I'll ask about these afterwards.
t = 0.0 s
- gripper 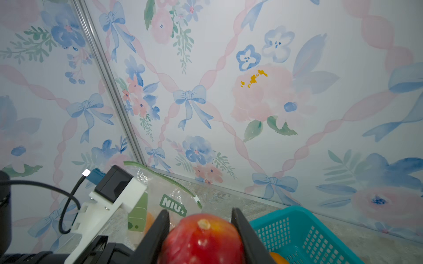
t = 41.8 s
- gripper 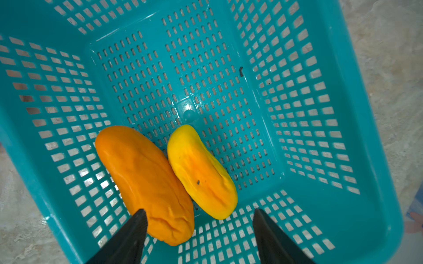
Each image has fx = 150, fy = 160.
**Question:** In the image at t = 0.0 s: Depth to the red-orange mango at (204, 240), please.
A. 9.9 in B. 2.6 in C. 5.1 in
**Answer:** B

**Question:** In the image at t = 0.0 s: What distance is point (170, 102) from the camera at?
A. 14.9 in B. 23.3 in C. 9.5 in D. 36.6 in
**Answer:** B

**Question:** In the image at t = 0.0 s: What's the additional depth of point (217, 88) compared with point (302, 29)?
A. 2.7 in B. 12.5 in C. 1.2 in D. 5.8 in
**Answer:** D

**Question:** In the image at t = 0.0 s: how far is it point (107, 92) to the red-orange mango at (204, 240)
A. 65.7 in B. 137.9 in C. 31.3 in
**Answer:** C

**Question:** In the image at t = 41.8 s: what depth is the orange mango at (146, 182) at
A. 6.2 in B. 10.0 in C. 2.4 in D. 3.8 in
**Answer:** A

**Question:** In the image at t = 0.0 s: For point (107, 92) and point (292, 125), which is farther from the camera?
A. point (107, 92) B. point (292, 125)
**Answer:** A

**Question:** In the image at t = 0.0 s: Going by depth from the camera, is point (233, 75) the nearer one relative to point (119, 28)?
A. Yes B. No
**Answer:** A

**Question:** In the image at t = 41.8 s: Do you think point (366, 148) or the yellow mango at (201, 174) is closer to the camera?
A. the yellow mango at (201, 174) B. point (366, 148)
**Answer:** B

